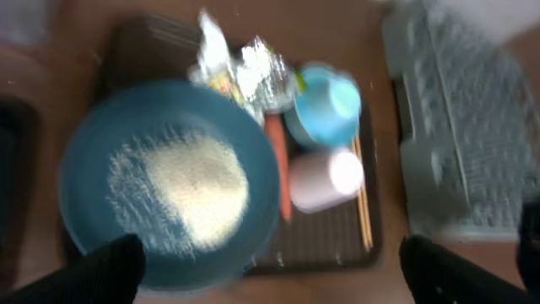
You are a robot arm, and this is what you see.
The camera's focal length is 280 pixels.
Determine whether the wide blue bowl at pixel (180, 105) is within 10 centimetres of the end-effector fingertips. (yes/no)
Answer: No
